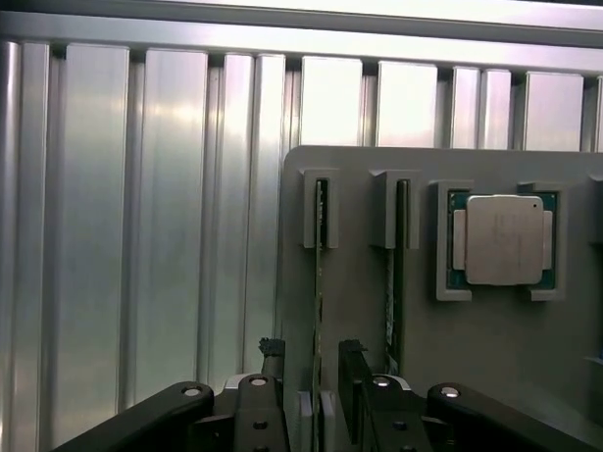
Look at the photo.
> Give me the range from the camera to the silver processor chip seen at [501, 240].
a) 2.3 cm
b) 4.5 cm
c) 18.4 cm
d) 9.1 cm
c
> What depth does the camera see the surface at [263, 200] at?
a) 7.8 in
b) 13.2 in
a
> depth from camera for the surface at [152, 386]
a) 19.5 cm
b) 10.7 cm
a
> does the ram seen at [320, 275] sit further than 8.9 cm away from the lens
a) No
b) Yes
b
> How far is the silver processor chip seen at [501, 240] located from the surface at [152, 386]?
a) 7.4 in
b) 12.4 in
a
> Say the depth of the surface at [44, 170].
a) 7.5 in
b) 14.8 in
a
